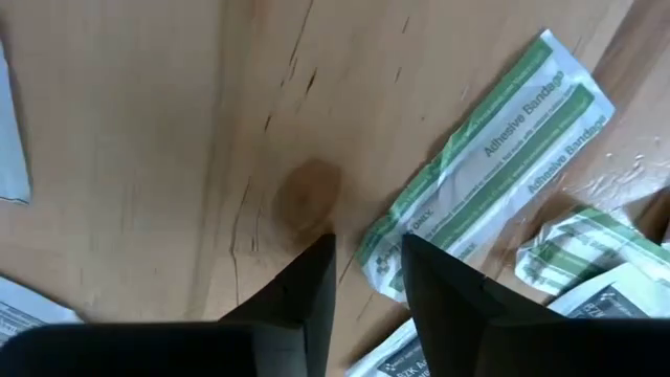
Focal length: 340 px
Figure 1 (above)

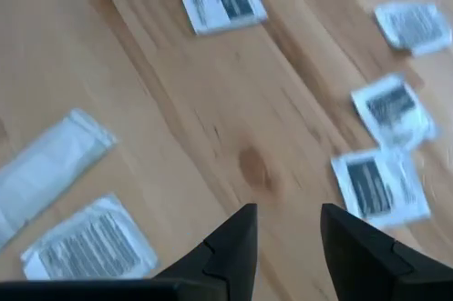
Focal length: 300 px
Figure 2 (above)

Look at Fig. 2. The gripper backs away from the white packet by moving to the right.
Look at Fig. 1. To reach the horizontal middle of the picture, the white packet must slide left.
